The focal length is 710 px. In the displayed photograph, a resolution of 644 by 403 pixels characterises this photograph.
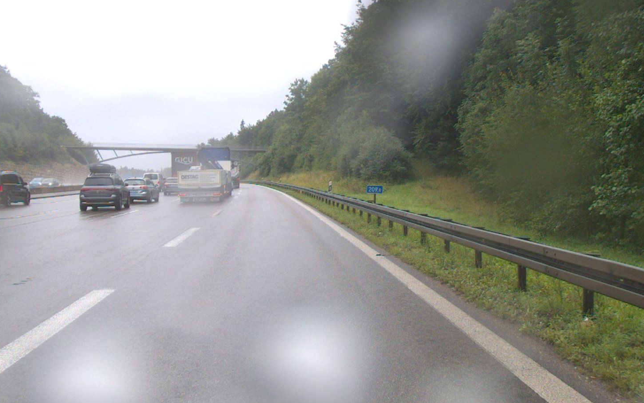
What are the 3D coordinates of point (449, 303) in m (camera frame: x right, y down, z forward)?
(1.56, 1.18, 8.83)

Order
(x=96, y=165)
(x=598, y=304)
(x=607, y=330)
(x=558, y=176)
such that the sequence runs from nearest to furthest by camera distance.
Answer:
(x=607, y=330) < (x=598, y=304) < (x=558, y=176) < (x=96, y=165)

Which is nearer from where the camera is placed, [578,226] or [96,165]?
[578,226]

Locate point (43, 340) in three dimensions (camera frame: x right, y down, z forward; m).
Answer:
(-2.61, 1.25, 6.67)

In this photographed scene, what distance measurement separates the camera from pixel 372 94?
7163 centimetres

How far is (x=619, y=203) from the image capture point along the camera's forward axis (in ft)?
51.5

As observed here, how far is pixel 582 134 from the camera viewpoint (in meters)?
19.3

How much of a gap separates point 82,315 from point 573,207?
46.2 feet

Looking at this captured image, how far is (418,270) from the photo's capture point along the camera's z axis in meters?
11.7

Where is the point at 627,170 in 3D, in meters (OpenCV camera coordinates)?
(7.69, -0.75, 18.25)

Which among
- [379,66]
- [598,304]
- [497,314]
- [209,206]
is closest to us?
[598,304]

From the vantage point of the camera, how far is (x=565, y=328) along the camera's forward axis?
702cm

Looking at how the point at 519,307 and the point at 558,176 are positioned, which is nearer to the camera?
the point at 519,307

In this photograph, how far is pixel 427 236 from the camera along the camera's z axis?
1477 centimetres

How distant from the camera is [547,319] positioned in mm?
7566

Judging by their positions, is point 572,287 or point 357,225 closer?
point 572,287

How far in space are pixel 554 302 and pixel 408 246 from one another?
7102mm

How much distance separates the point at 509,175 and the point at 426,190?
24.8 metres

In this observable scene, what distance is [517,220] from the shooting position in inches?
982

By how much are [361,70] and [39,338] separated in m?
71.9

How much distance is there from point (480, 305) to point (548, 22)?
30.0m

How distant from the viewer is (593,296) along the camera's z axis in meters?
7.49

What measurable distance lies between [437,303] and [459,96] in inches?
1815
